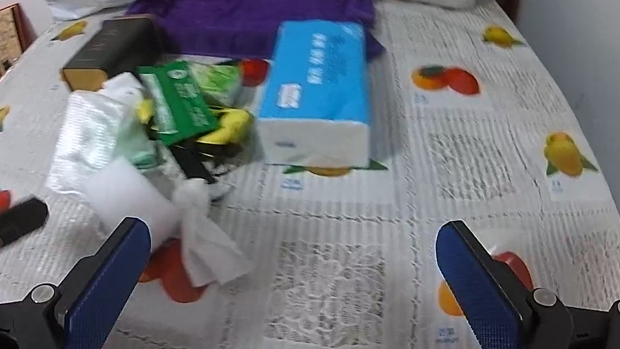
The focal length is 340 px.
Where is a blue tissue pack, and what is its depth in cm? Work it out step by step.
Location: (320, 96)
Endpoints: (260, 94), (368, 94)
Size in pixels = 368 - 260 = 108 px
True size: about 8.9 cm
Depth = focal length * true size / size in pixels = 340 * 8.9 / 108 = 28.0 cm
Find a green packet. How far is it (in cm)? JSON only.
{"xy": [180, 101], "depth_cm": 31.1}
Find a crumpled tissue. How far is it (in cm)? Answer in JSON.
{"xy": [208, 241], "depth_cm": 23.3}
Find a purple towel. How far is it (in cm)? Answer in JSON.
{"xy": [258, 6], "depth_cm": 51.8}
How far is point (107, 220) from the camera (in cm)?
22.8
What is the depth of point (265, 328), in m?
0.196
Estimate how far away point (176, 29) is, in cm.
42.0
